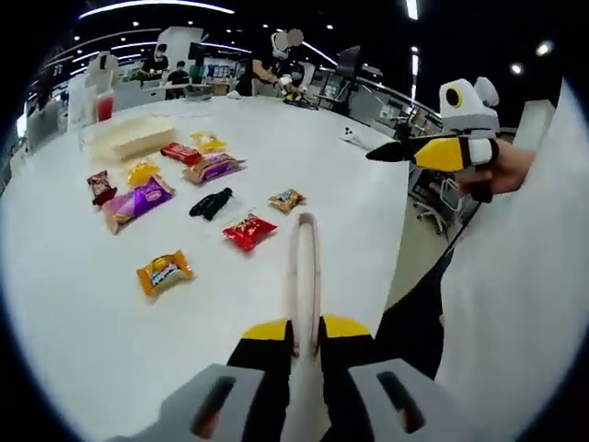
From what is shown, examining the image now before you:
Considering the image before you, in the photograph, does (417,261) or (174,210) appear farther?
(417,261)

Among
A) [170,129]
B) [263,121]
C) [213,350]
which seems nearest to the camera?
[213,350]

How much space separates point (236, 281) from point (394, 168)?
0.58 metres

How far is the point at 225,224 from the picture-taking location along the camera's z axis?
0.18m

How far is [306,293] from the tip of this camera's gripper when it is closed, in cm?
2.3

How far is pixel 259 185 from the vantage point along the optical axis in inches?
9.61

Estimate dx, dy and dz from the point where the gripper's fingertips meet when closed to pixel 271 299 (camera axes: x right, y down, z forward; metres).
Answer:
(-0.018, 0.002, 0.009)

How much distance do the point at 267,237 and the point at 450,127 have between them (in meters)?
0.27

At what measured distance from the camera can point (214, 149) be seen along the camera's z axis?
11.23 inches

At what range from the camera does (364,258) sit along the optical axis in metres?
0.20

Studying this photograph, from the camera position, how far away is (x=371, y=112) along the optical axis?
182.52 inches

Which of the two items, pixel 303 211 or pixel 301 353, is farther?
pixel 303 211

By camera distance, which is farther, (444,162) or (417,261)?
(417,261)

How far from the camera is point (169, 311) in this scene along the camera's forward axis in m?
0.10

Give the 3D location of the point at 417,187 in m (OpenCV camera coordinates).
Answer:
(1.695, -0.580, 2.415)

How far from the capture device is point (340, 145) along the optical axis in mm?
542

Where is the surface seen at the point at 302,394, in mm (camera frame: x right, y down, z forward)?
(1, 102, 86)

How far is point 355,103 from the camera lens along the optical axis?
15.484ft

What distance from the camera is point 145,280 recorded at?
0.10 meters

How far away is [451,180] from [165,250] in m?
2.75

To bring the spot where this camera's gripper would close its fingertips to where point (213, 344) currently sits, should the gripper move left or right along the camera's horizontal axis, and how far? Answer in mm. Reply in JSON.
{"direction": "left", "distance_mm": 51}

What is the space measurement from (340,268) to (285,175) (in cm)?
17.0

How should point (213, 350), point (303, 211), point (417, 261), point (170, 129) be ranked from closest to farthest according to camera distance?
point (213, 350), point (303, 211), point (170, 129), point (417, 261)

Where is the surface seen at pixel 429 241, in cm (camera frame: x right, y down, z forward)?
(143.4, 16.0, 182.0)

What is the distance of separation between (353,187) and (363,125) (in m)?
1.40

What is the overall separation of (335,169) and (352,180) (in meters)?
0.04

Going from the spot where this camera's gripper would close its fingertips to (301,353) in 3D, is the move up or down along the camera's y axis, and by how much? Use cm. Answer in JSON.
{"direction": "down", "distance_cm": 3.2}
